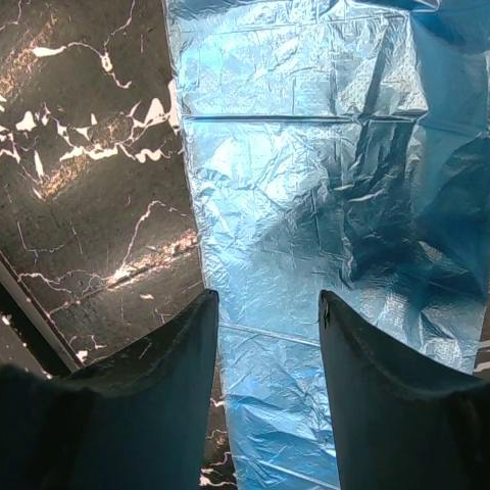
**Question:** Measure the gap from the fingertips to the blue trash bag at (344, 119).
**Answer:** Approximately 6.9 cm.

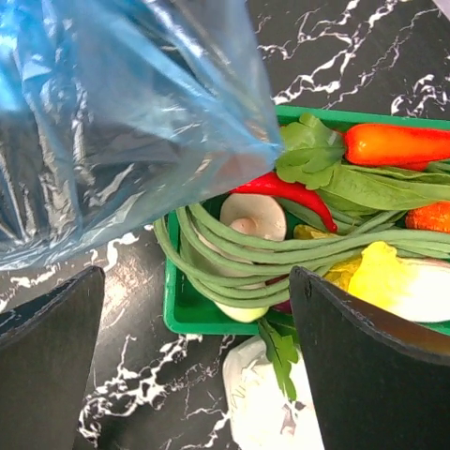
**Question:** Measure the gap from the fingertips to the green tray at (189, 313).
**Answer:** Approximately 26.6 cm.

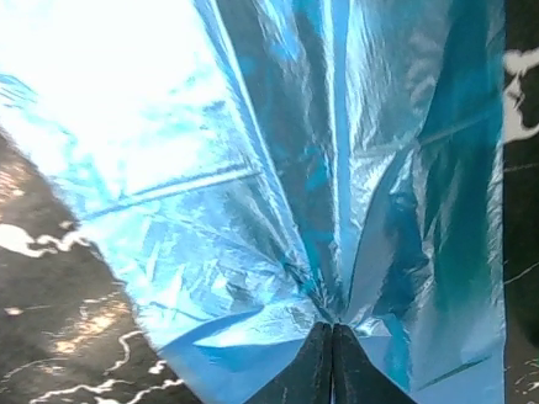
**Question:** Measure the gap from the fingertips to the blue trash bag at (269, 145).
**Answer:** Approximately 6.2 cm.

